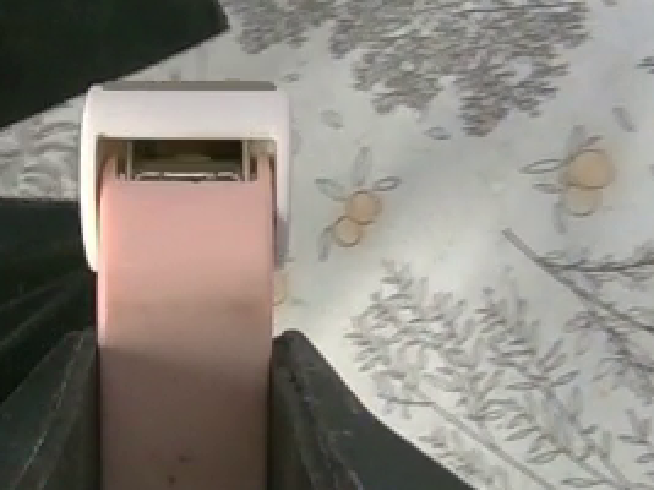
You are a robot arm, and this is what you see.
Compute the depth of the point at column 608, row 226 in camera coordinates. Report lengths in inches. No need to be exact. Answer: Approximately 10in.
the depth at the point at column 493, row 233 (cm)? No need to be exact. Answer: Depth: 28cm.
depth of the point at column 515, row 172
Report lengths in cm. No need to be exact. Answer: The depth is 27cm.
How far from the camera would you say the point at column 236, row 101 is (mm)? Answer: About 133mm.
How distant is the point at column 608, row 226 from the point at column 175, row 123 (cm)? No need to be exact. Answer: My estimate is 16cm.
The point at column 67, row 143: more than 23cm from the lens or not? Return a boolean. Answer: True
